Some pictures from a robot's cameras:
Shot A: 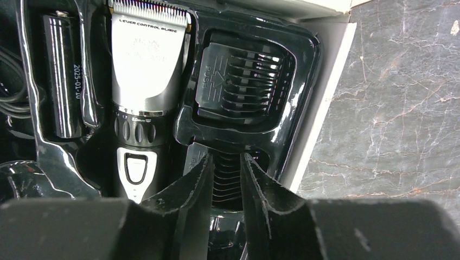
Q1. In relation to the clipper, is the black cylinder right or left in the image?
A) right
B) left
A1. B

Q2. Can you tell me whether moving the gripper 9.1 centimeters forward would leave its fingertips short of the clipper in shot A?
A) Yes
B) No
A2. B

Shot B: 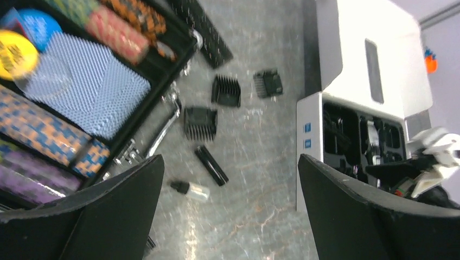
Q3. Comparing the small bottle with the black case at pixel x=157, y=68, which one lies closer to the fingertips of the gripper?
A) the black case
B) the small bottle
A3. B

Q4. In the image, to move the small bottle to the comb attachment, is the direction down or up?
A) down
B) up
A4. B

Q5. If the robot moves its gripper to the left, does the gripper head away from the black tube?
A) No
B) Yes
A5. A

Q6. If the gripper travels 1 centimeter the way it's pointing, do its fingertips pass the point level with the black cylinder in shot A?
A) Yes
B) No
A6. B

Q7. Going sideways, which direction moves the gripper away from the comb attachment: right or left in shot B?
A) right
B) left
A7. A

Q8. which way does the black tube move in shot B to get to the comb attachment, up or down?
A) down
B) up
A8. B

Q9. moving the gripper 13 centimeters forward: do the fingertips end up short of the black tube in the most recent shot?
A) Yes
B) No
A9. B

